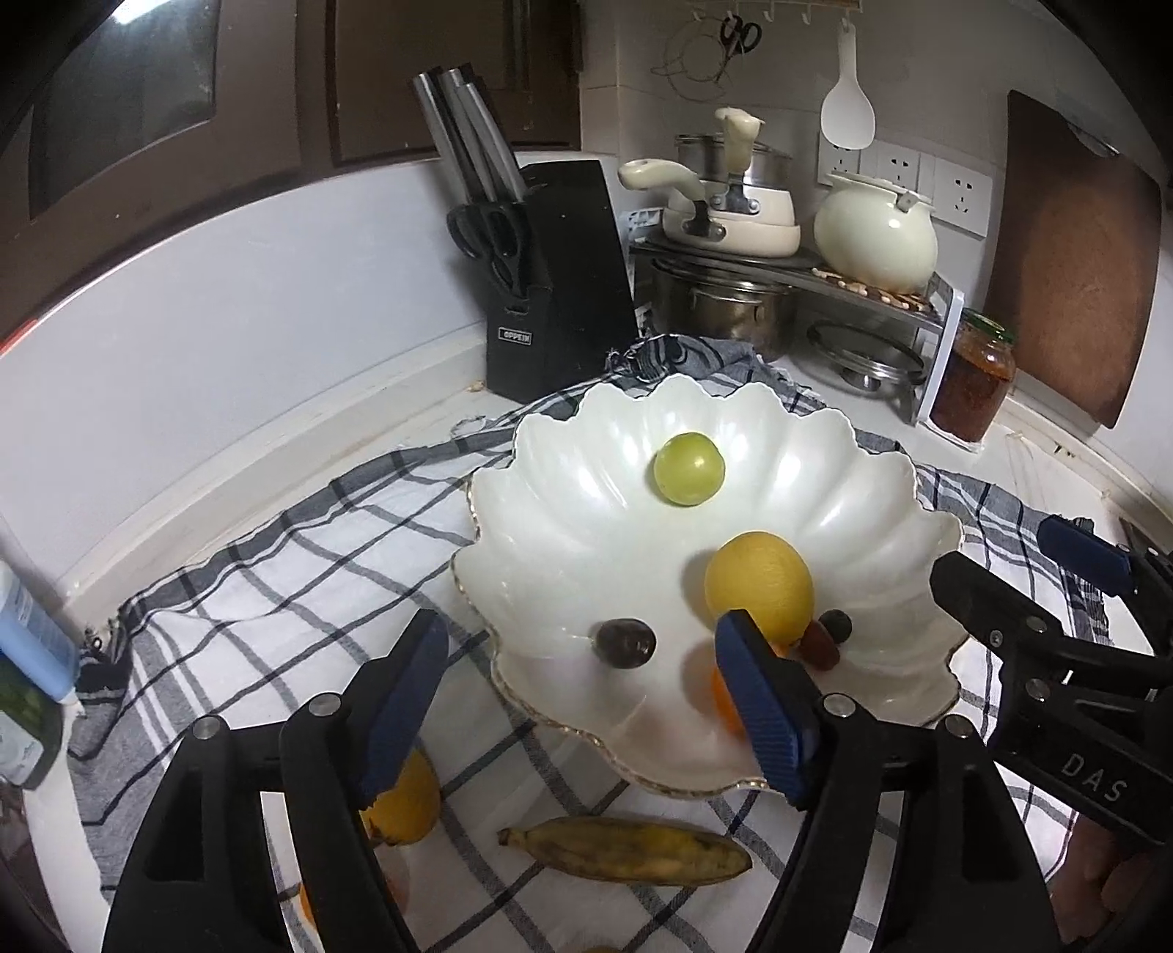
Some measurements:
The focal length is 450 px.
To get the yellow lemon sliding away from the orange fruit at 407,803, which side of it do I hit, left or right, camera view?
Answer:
left
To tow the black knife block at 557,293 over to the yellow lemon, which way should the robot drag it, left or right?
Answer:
right
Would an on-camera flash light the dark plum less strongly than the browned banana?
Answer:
yes
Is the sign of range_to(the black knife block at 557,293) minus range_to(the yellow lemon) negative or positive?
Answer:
positive
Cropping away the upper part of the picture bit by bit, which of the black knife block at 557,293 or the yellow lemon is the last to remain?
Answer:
the yellow lemon
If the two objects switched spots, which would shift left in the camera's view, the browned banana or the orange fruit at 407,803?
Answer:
the browned banana
